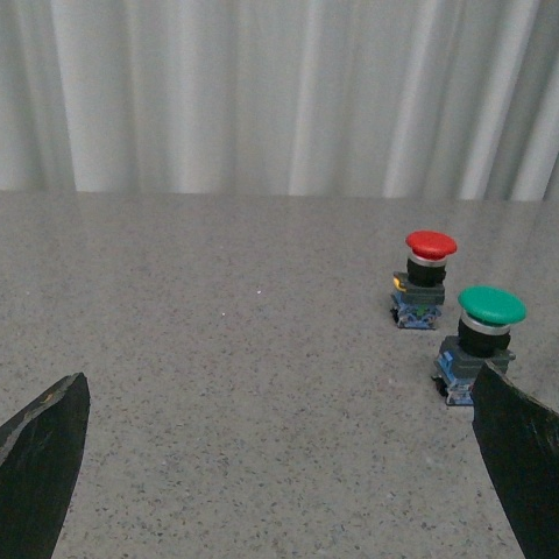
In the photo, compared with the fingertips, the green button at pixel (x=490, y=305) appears higher.
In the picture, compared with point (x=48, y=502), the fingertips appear higher.
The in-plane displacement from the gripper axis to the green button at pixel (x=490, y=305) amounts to 0.149 m to the right and 0.080 m down.
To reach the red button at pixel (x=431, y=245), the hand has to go right.
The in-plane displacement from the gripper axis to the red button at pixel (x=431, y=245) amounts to 0.145 m to the right and 0.080 m down.
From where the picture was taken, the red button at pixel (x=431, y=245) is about 0.353 m away.
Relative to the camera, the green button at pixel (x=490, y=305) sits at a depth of 0.279 m.
